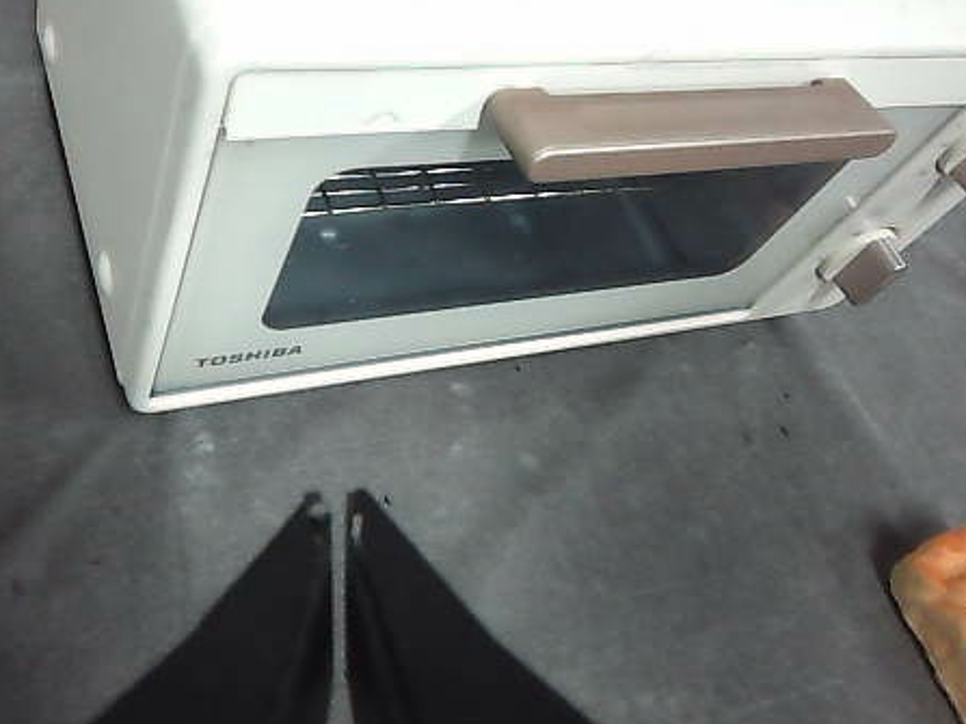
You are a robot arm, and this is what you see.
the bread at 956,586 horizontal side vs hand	Right
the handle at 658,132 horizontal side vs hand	Right
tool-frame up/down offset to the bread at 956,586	Down by 191 mm
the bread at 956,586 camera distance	413 mm
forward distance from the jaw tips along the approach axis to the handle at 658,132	152 mm
